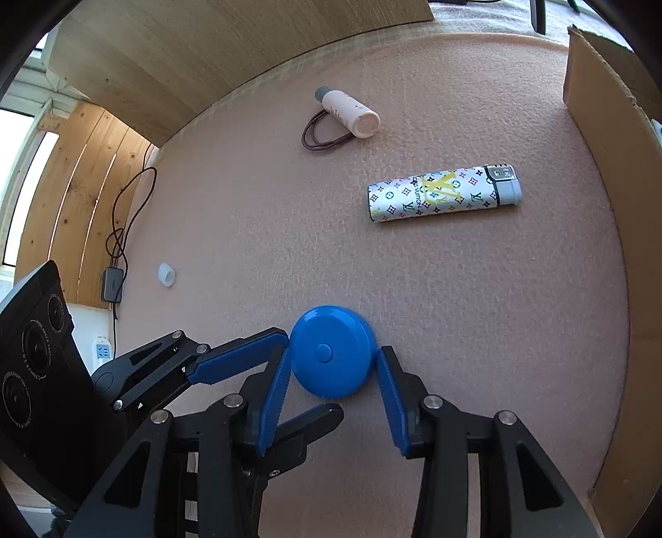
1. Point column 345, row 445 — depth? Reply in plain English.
From the viewpoint of this photo, point column 345, row 445 is 12.7 centimeters away.
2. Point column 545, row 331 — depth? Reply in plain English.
From the viewpoint of this photo, point column 545, row 331 is 8.6 centimeters away.
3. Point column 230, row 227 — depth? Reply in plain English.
From the viewpoint of this photo, point column 230, row 227 is 20.0 centimeters away.
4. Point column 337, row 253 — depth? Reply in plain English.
From the viewpoint of this photo, point column 337, row 253 is 14.5 centimeters away.
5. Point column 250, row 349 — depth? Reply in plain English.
From the viewpoint of this photo, point column 250, row 349 is 12.7 centimeters away.
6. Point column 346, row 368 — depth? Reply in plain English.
From the viewpoint of this photo, point column 346, row 368 is 12.0 centimeters away.
